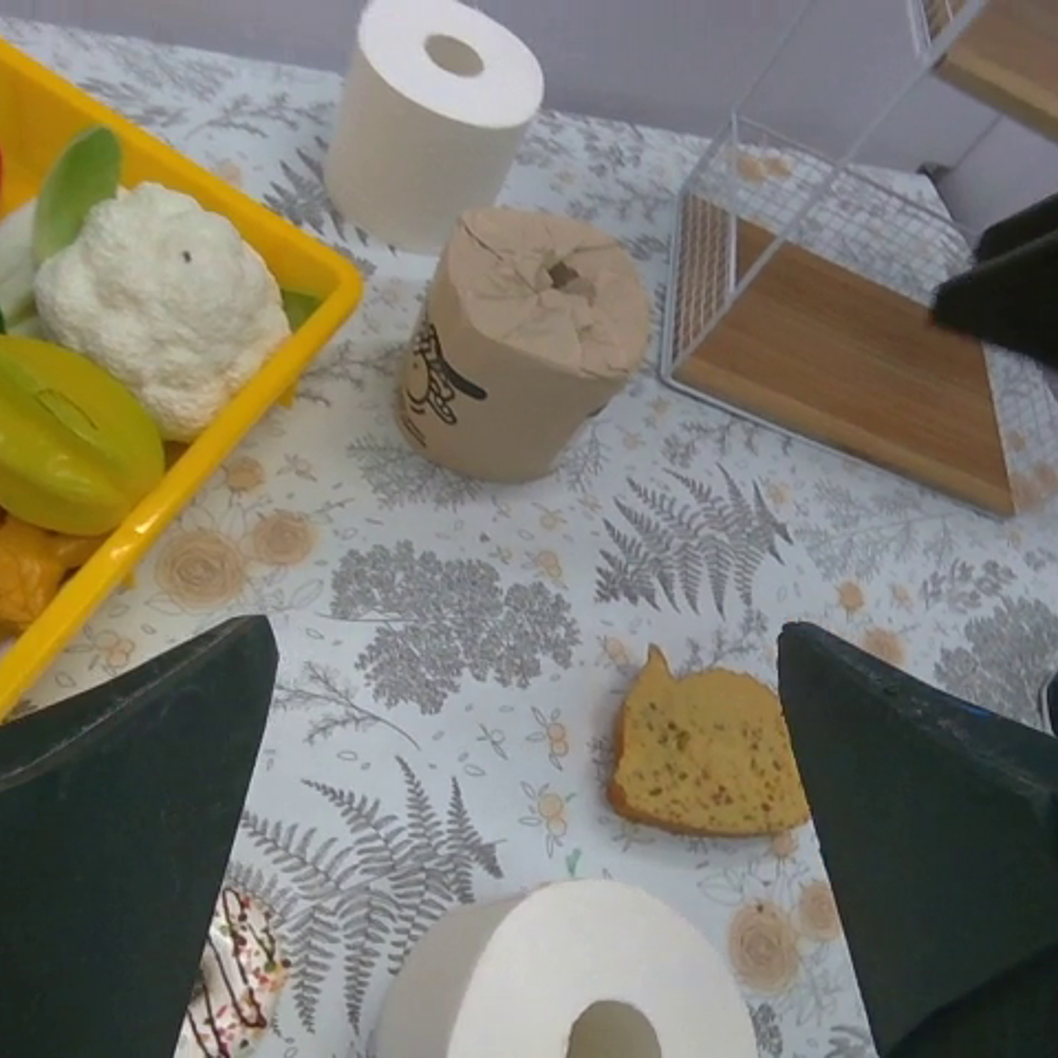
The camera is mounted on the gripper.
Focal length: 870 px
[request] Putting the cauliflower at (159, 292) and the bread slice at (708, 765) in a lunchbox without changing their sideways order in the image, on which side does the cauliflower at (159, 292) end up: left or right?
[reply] Left.
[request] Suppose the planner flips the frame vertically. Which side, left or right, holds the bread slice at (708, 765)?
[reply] Right.
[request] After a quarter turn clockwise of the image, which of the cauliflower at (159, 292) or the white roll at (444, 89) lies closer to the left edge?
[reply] The cauliflower.
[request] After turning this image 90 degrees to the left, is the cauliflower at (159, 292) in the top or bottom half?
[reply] Bottom.
